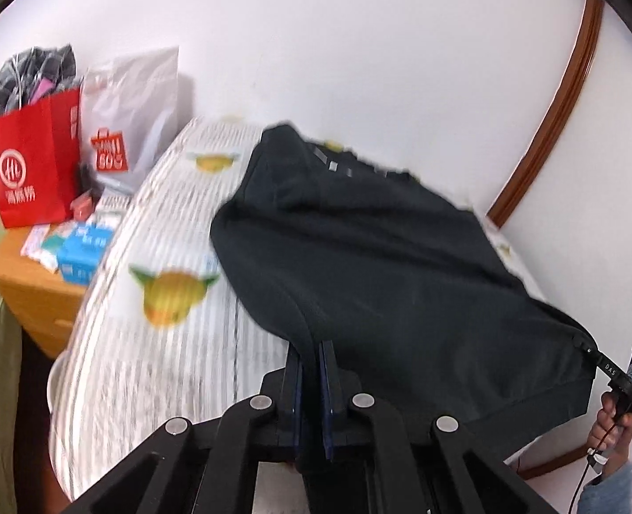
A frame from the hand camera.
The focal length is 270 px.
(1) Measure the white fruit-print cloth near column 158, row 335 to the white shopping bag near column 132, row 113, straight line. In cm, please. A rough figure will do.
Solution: 45 cm.
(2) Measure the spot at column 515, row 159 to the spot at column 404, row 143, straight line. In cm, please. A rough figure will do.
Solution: 45 cm.
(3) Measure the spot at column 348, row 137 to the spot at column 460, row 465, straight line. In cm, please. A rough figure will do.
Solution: 68 cm.
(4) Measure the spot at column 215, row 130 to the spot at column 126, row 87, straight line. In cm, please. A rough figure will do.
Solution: 21 cm.
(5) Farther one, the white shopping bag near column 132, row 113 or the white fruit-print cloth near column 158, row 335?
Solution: The white shopping bag.
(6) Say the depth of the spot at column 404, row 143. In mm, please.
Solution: 654 mm.
